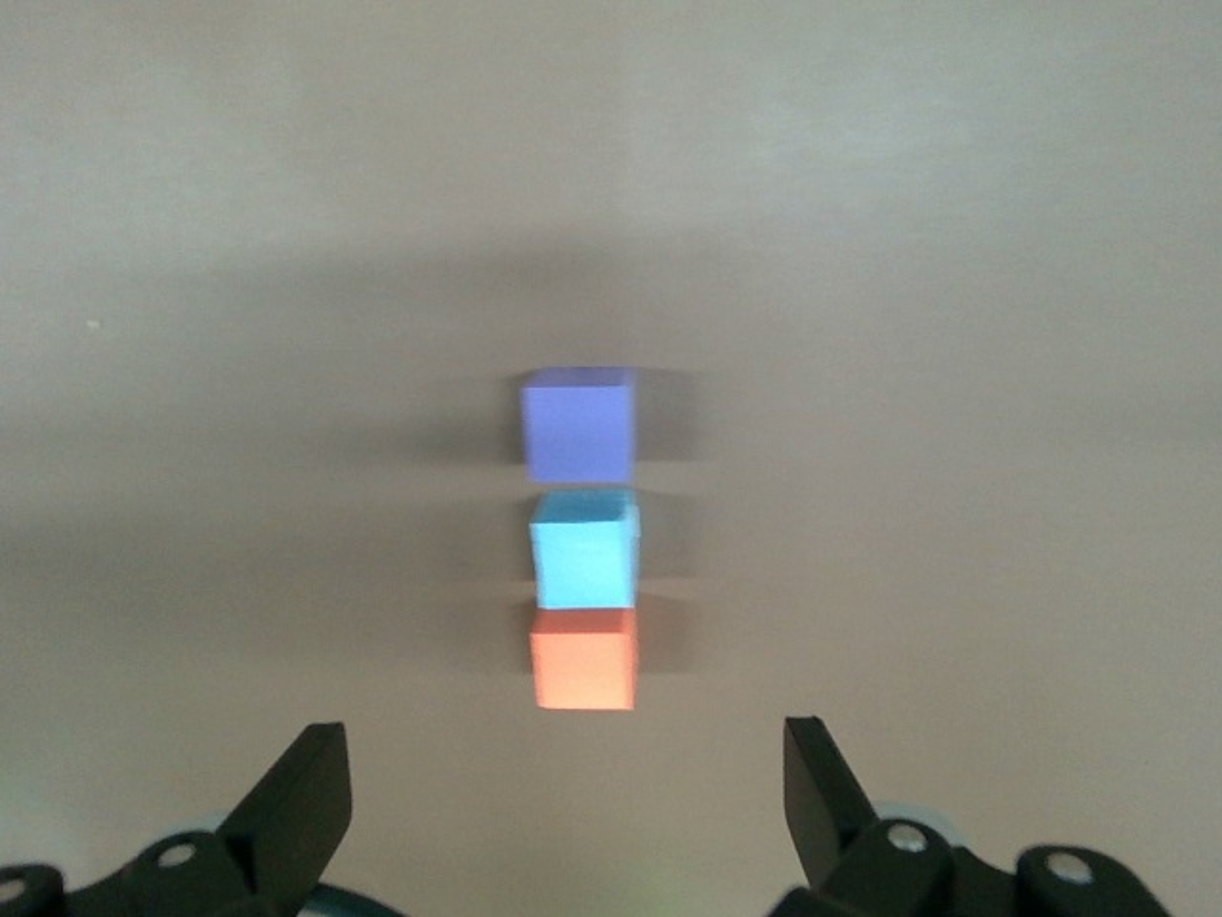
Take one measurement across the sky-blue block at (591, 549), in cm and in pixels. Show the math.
Real size ≈ 6.8 cm
Edge pixels: (533, 549), (638, 549)
Size in pixels = 638 - 533 = 105 px
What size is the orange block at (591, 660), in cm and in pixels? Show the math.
Real size ≈ 7.0 cm
Edge pixels: (533, 660), (636, 660)
Size in pixels = 636 - 533 = 103 px
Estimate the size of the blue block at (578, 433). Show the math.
Real size ≈ 7.3 cm
Edge pixels: (578, 367), (578, 482)
Size in pixels = 482 - 367 = 115 px
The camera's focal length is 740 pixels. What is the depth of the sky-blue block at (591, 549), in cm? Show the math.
Distance = focal length × real size / size in pixels = 740 × 6.8 / 105 = 47.9 cm
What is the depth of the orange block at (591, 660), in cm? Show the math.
Distance = focal length × real size / size in pixels = 740 × 7.0 / 103 = 50.3 cm
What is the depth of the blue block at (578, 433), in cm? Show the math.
Distance = focal length × real size / size in pixels = 740 × 7.3 / 115 = 47.0 cm
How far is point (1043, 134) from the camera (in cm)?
41.9
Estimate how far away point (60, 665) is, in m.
0.615
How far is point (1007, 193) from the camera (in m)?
0.431
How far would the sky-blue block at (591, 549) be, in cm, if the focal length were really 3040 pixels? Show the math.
Distance = focal length × real size / size in pixels = 3040 × 6.8 / 105 = 196.9 cm
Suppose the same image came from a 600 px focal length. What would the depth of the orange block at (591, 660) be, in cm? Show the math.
Distance = focal length × real size / size in pixels = 600 × 7.0 / 103 = 40.8 cm
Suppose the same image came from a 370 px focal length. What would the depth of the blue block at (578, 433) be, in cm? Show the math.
Distance = focal length × real size / size in pixels = 370 × 7.3 / 115 = 23.5 cm
